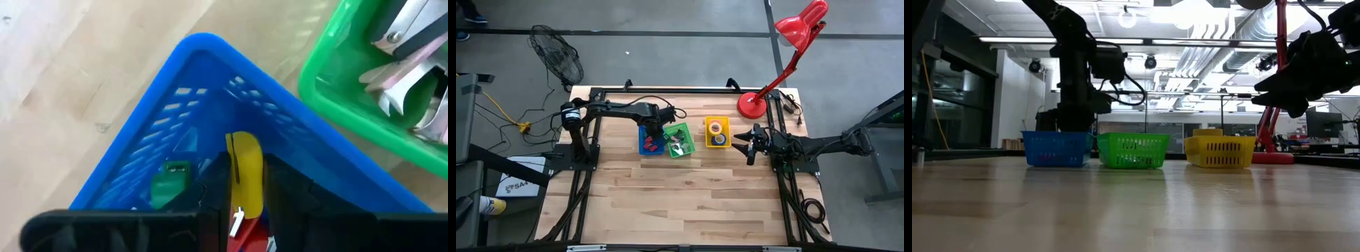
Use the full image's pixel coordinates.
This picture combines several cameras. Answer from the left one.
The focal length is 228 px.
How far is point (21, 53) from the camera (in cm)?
12.1
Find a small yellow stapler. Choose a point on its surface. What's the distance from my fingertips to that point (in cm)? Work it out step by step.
Where the fingertips would meet: pixel (246, 168), depth ≈ 11.0 cm
Small yellow stapler: pixel (244, 158), depth ≈ 9.9 cm
Forward = object depth - fingertip depth = 9.9 - 11.0 = -1.1 cm
Right of the fingertips ≈ -0.2 cm
Down from the fingertips ≈ -0.6 cm
Distance = √(forward² + right² + down²) = √((-1.1)² + (-0.2)² + (-0.6)²) = 1.3 cm
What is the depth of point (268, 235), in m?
0.124
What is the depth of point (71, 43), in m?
0.119
